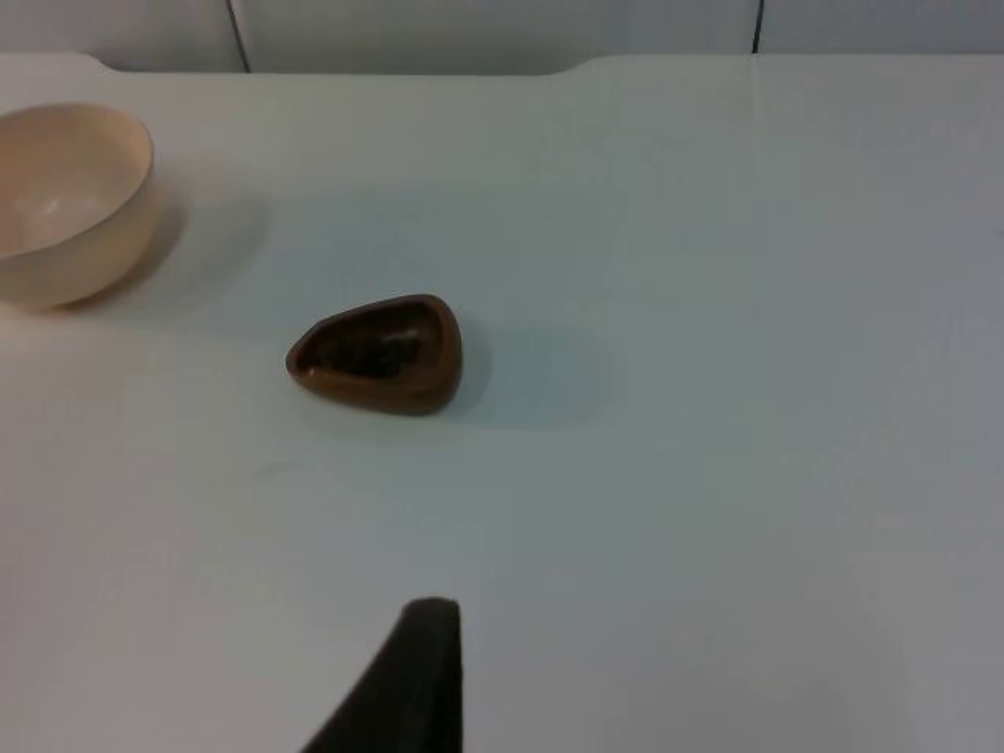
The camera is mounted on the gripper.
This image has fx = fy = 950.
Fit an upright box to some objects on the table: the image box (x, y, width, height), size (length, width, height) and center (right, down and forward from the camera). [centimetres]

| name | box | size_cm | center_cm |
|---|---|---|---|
| brown wooden bowl | [286, 295, 175, 119] | [9.2, 5.8, 3.6] | [-6.5, -0.9, 51.5] |

